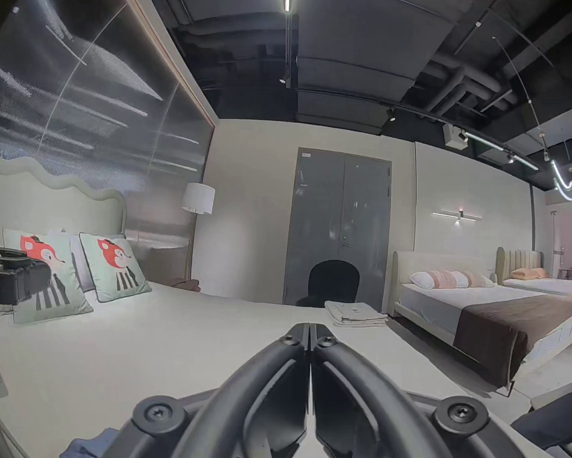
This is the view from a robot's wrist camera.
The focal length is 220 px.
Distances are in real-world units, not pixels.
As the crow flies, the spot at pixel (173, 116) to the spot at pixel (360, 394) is 2.76 metres.
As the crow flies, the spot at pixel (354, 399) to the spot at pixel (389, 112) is 2.86 metres.
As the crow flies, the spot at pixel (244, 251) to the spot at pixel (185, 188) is 1.17 metres.
